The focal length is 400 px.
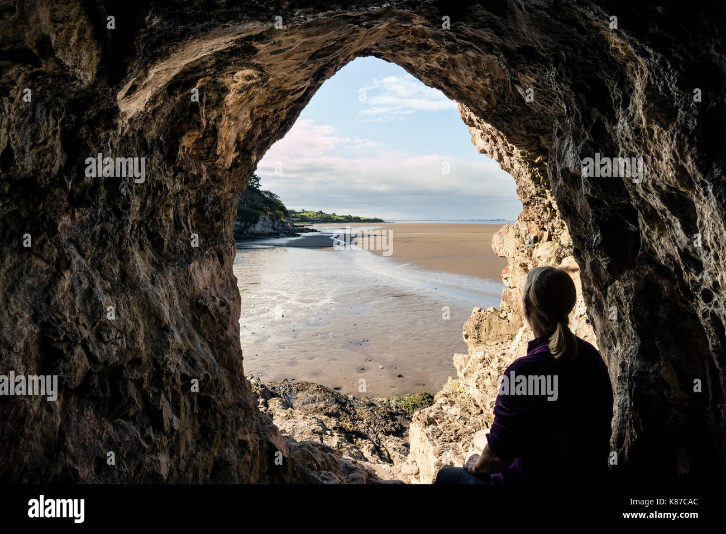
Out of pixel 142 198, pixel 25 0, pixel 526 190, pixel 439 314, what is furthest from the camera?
pixel 439 314

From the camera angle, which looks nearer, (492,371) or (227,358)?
(227,358)

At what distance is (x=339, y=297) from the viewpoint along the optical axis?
17047mm

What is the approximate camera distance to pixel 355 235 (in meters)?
57.9

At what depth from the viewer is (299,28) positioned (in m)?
3.16

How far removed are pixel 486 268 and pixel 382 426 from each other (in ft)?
58.5

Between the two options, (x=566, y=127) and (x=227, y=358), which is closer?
(x=566, y=127)

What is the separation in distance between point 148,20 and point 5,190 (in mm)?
1245

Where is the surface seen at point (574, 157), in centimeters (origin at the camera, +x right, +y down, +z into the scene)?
(179, -92, 337)

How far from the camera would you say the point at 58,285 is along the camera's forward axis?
2494 mm

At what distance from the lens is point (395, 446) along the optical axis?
26.3 ft

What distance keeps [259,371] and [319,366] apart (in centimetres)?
158

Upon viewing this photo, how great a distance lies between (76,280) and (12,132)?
3.15ft

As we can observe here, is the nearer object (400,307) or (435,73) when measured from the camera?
(435,73)

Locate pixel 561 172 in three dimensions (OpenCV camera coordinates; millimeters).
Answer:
(1853, -883, 3717)

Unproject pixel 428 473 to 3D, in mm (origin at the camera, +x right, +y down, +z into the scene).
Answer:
(1044, 3285, 6340)

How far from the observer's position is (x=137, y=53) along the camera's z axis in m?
2.36

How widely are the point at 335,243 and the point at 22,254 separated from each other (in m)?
41.1

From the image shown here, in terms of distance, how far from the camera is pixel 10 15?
1.76 metres

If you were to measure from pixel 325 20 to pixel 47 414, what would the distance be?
10.7ft

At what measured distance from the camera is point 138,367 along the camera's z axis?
3.16 m

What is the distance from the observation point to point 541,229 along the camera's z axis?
7188mm

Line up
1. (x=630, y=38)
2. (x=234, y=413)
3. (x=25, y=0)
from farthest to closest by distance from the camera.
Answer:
(x=234, y=413)
(x=630, y=38)
(x=25, y=0)
